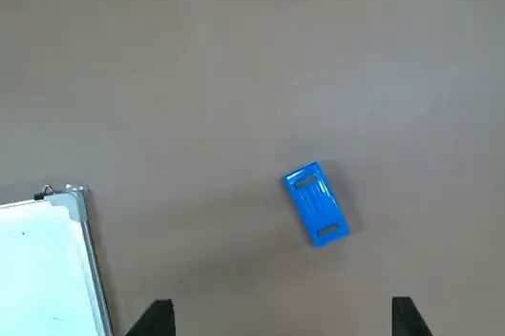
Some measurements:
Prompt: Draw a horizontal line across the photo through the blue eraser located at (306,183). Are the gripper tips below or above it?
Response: below

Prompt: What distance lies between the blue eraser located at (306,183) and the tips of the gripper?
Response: roughly 13.2 inches

